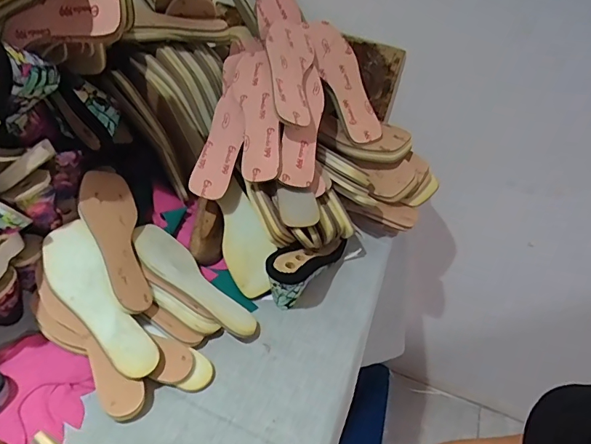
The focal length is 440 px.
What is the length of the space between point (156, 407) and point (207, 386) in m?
0.07

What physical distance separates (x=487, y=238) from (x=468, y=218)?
6.8cm

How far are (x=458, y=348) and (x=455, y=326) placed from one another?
0.08 meters

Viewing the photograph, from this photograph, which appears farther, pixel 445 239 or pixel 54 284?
pixel 445 239

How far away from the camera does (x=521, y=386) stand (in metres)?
1.18

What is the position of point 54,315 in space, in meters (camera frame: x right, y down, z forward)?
(-0.310, 0.120, 0.568)

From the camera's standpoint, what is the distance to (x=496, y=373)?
1.19 m

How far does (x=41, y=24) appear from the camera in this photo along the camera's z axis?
48.4 centimetres

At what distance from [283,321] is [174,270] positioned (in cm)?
17.6

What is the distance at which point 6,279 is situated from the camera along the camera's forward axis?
55.7 centimetres

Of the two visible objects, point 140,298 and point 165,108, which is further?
point 165,108

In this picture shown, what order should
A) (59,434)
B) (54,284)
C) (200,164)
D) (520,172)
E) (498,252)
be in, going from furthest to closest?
(498,252) → (520,172) → (200,164) → (54,284) → (59,434)

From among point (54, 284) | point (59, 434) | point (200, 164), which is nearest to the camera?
point (59, 434)

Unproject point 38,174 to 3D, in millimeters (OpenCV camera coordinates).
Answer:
(-332, -61, 570)

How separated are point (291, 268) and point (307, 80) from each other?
28.9 cm

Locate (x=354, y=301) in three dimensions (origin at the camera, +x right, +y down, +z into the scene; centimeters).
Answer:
(9.6, 13.0, 72.1)

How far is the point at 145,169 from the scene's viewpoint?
75.5 cm

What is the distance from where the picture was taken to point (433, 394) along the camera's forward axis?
1.38 m

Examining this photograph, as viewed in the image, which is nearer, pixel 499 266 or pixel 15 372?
pixel 15 372

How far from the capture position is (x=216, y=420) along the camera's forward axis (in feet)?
1.81

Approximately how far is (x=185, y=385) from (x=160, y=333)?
7.5 centimetres

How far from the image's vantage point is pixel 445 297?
44.00 inches

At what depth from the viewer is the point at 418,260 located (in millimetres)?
1063
